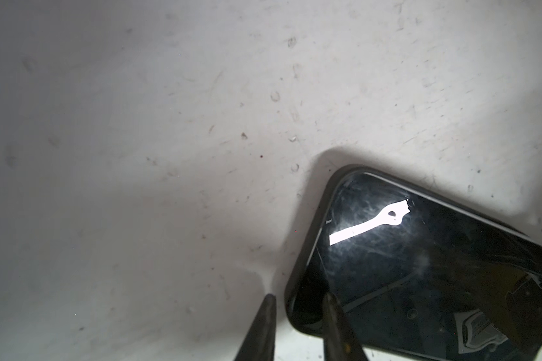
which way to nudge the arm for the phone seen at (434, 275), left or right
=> right
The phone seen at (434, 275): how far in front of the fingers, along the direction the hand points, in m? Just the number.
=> 0.012
